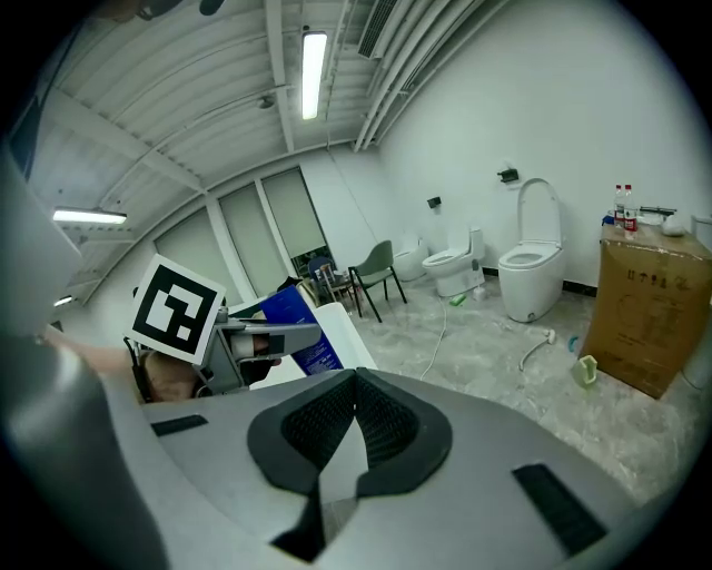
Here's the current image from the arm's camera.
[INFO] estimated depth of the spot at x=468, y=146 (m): 1.23
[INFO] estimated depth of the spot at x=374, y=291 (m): 2.60
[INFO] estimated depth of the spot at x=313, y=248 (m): 2.98
